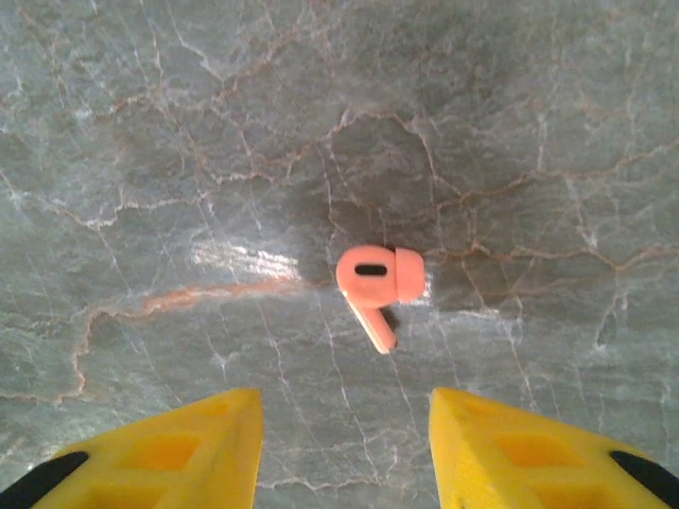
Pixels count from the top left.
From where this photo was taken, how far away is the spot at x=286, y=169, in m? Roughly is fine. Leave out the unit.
0.10

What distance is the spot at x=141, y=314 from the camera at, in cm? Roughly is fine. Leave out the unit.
13

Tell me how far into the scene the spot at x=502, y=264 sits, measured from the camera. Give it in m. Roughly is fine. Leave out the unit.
0.10

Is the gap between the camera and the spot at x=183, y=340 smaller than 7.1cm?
Nope.

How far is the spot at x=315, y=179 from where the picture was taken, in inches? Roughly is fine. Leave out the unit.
4

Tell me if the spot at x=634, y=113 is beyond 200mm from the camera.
Nope.

